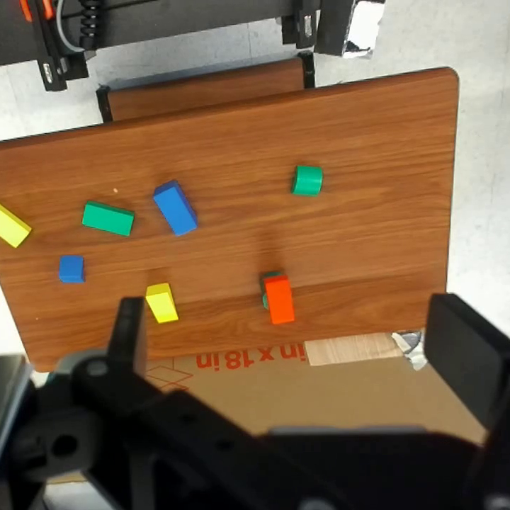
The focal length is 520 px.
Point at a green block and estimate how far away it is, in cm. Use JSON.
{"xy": [107, 218], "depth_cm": 64.6}
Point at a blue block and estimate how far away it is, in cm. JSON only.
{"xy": [170, 199], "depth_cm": 61.1}
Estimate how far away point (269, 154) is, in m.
0.617
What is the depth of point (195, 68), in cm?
126.8
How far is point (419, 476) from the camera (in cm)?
8.5
